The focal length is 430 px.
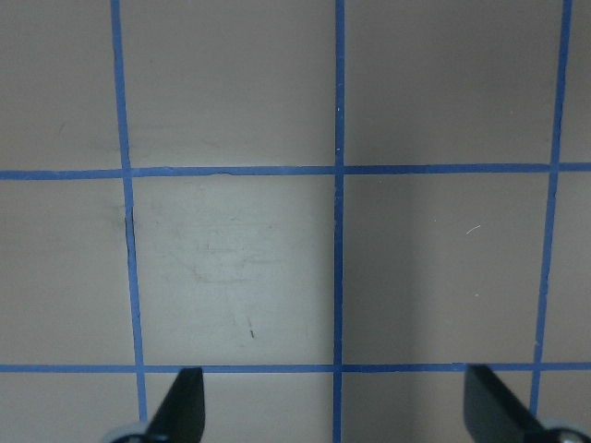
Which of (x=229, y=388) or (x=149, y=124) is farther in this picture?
(x=229, y=388)

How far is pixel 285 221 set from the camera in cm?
49.1

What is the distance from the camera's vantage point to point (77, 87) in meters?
0.470

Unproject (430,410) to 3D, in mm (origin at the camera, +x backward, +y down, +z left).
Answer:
(-525, 234, -162)

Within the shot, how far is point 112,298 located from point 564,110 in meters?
0.559

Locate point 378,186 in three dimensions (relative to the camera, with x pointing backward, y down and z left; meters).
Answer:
(-0.484, -0.038, -0.089)

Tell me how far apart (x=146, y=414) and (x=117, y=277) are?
178 millimetres

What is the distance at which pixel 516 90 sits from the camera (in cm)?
46.6

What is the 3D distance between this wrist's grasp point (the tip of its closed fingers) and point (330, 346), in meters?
0.366

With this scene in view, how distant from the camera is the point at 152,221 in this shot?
0.493 meters

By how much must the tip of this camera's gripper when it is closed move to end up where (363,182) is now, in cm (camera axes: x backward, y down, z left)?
(-32.3, -10.2, -6.0)

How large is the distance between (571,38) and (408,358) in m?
0.401

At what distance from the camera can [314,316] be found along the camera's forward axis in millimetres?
508

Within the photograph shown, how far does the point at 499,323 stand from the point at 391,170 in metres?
0.225

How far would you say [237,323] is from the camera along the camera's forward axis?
1.674 ft

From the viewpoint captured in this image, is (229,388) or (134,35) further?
(229,388)

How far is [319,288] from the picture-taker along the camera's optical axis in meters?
0.503

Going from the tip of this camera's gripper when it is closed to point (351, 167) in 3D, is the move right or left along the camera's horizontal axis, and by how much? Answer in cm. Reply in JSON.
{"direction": "right", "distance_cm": 4.6}

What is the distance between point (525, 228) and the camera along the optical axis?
489 mm

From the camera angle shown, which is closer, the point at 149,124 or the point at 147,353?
the point at 149,124

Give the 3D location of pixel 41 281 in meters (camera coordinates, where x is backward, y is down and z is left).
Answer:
(-0.505, 0.073, 0.306)

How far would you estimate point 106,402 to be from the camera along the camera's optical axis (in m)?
0.528

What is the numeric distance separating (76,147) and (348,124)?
1.007ft

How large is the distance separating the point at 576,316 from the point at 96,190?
0.580 meters

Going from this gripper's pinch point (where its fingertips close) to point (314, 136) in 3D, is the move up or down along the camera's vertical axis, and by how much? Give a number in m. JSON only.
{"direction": "up", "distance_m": 0.153}
